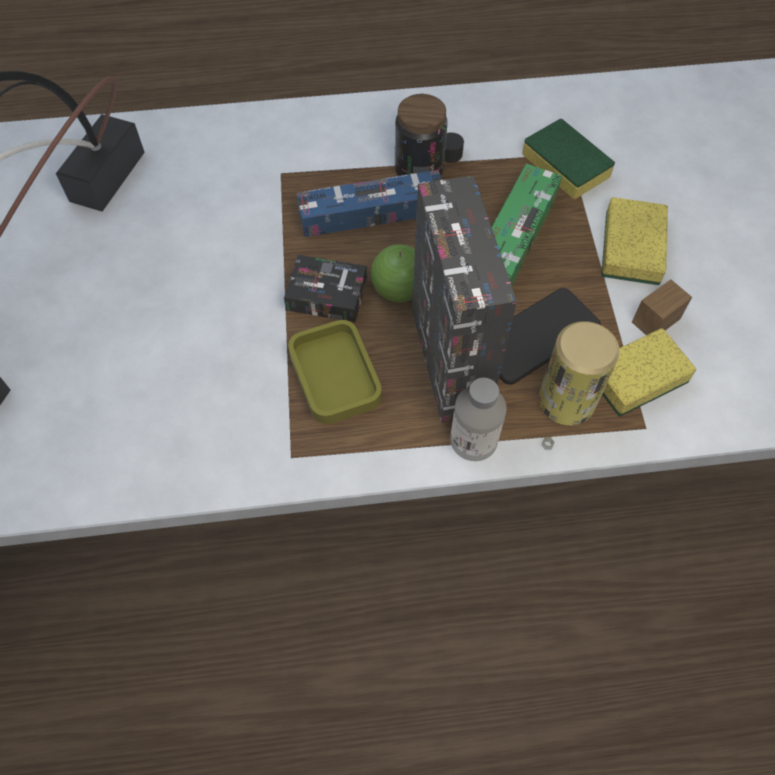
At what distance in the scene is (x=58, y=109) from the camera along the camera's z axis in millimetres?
2328

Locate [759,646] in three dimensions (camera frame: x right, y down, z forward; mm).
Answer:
(721, 502, 1586)

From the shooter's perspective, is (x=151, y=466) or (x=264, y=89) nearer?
(x=151, y=466)

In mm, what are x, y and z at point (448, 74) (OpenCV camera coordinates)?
(179, -920, 2406)

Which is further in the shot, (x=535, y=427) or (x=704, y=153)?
(x=704, y=153)

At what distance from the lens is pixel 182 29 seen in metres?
2.506

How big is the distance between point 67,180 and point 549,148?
0.645 metres

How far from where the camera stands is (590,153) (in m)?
1.120

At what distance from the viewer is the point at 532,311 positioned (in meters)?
1.014

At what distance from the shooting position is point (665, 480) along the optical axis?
1.761m

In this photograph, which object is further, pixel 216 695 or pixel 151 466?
pixel 216 695

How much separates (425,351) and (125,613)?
988mm

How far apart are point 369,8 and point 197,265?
5.974 ft

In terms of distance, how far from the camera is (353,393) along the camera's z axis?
3.155 feet

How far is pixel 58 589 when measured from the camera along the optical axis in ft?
5.381

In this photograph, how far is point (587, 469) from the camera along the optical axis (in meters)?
0.918

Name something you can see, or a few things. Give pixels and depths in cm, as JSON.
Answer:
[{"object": "tray", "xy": [335, 371], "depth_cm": 97.6}, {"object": "can", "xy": [578, 373], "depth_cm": 84.3}]

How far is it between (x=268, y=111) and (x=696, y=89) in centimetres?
63.9
